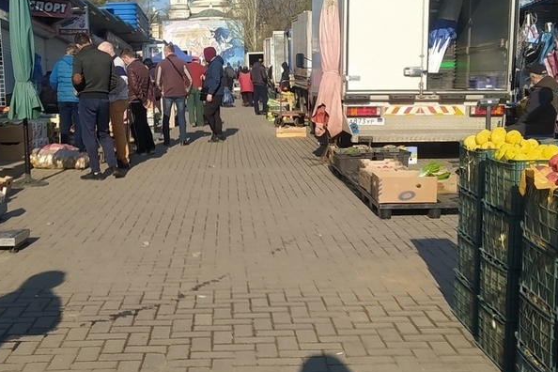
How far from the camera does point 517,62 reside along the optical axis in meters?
11.9

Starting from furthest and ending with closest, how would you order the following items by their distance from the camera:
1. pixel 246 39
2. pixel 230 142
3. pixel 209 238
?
pixel 246 39 → pixel 230 142 → pixel 209 238

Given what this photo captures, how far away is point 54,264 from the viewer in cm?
693

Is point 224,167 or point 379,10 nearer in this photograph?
point 379,10

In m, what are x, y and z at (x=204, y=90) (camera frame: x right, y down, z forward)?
(-1.80, -2.30, 17.99)

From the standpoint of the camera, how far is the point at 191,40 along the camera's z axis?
5269 cm

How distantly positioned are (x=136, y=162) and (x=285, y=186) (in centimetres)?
411

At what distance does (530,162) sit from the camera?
13.9 feet

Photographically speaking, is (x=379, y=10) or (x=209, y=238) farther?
(x=379, y=10)

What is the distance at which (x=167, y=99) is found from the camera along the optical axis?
16.7m

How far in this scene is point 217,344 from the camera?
491 cm

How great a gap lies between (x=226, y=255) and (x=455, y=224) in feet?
9.74

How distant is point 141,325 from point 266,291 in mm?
1187

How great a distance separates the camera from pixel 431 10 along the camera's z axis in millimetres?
13368

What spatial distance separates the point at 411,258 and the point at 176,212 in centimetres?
350

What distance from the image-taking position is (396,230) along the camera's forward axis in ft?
27.6

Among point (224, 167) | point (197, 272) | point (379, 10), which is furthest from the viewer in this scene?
point (224, 167)

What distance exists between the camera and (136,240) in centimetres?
791

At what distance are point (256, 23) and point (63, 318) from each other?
53.2m

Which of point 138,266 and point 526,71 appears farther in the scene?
point 526,71

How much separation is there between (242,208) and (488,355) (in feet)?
17.8

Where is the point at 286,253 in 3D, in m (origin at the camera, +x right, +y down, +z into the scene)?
(0.07, 0.66, 7.38)

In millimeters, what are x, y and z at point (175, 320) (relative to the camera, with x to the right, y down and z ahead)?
(-743, 962, 5371)
